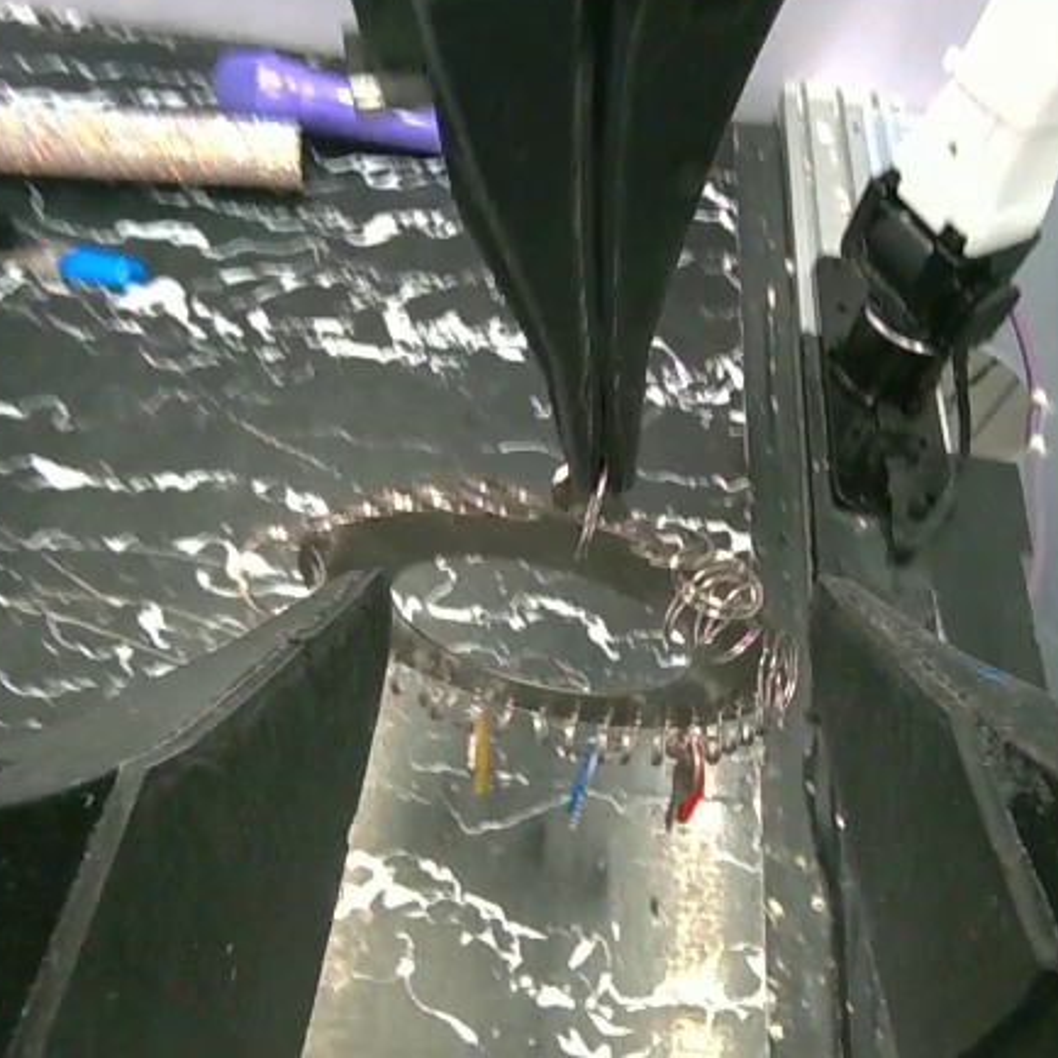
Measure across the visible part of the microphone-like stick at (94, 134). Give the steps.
Real span ≈ 4.2 cm
Edge pixels: (91, 178), (97, 108)
Span in the image = sqrt((97 - 91)^2 + (178 - 108)^2) = 70 px
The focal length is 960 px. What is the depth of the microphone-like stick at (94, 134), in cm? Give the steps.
Depth = focal length * real span / span in the image = 960 * 4.2 / 70 = 57.6 cm
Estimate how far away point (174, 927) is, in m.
0.074
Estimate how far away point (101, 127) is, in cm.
57.1
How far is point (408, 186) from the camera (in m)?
0.631
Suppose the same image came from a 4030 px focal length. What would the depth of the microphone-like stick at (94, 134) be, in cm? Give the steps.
Depth = focal length * real span / span in the image = 4030 * 4.2 / 70 = 241.8 cm
